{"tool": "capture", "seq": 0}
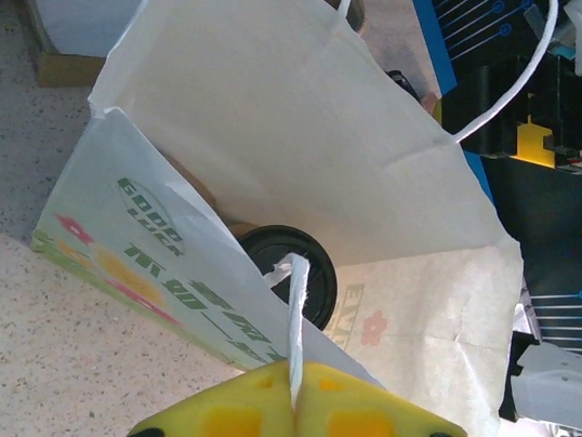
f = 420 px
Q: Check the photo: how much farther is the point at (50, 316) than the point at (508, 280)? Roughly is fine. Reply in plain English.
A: The point at (50, 316) is 0.10 m farther back.
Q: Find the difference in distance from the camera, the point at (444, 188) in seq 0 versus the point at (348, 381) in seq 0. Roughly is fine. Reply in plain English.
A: by 0.15 m
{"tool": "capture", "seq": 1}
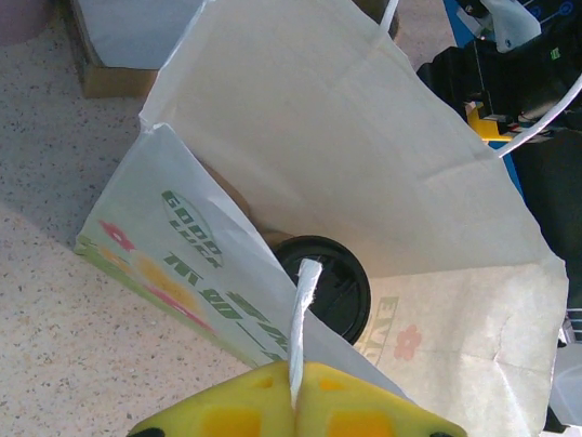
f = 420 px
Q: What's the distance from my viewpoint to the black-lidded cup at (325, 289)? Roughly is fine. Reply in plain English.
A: Around 0.29 m.
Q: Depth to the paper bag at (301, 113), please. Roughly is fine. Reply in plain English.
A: 0.25 m.
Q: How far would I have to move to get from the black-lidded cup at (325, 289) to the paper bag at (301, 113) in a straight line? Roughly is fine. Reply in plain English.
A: 0.12 m
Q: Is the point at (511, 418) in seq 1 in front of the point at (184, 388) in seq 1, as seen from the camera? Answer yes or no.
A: yes
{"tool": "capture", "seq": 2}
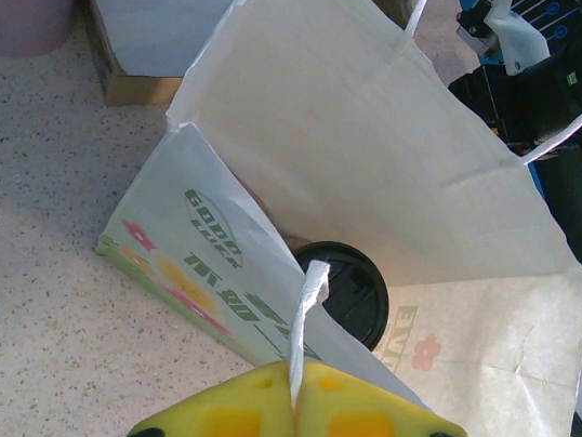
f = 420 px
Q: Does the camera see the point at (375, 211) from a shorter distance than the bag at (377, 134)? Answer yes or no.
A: no
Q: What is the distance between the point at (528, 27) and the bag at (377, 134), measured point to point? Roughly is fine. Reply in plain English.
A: Somewhere around 0.18 m.
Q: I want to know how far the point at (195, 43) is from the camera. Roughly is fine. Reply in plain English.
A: About 0.39 m.
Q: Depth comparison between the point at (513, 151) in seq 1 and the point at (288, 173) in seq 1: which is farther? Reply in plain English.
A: I think the point at (513, 151) in seq 1.
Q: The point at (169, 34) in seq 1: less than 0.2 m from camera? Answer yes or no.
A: no
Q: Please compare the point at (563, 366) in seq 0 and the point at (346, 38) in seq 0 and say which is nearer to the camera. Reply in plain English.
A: It's the point at (346, 38) in seq 0.
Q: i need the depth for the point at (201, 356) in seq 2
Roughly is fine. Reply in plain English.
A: Close to 0.37 m.
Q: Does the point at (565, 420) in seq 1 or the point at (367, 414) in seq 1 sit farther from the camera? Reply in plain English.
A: The point at (565, 420) in seq 1.
